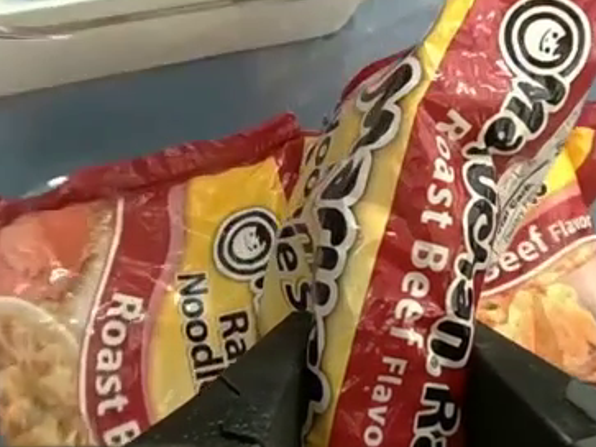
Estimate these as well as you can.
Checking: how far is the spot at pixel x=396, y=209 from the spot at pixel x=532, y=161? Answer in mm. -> 28 mm
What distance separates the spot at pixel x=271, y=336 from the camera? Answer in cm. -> 9 cm
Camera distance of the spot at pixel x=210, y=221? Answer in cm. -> 17 cm
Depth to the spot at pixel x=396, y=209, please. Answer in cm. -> 8 cm
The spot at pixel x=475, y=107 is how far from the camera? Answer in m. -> 0.08 m
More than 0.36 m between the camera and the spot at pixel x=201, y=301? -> no
